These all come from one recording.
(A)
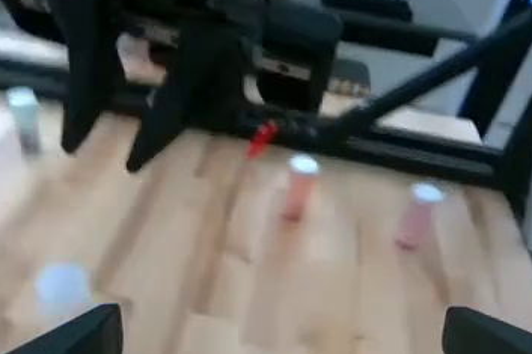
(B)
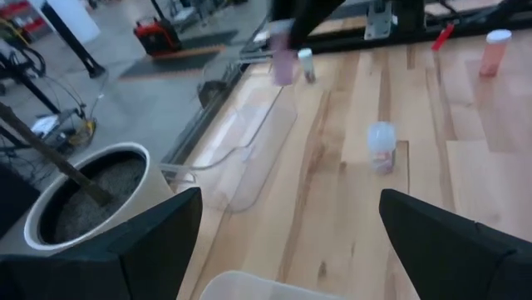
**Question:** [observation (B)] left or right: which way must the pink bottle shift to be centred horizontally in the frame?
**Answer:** left

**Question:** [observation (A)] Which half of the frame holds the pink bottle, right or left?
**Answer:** right

